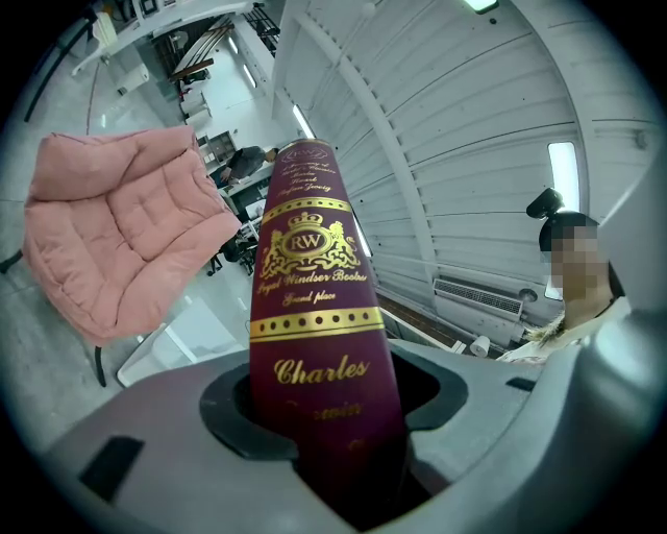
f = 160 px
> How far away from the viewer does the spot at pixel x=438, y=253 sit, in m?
~2.205 metres
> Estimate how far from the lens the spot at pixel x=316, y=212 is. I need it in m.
~0.086 metres
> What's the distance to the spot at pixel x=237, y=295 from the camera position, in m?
~2.340 metres
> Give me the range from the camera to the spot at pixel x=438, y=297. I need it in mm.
~2204 millimetres
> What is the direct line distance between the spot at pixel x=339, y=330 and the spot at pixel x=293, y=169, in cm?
~10.8 centimetres
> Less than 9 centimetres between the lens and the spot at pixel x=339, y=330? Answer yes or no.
Yes
